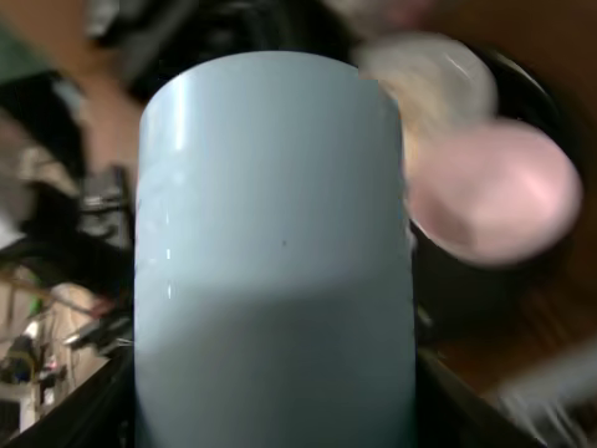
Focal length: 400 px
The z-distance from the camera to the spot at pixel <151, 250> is 3.1 in.
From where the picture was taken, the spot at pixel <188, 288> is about 2.8 in away.
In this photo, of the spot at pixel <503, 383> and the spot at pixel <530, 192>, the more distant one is the spot at pixel <530, 192>.
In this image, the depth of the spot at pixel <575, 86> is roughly 15.6 in.
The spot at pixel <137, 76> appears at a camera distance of 5.5 in.
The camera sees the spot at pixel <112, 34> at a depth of 5.7 in.
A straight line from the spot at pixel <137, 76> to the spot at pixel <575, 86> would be 16.4 in long.
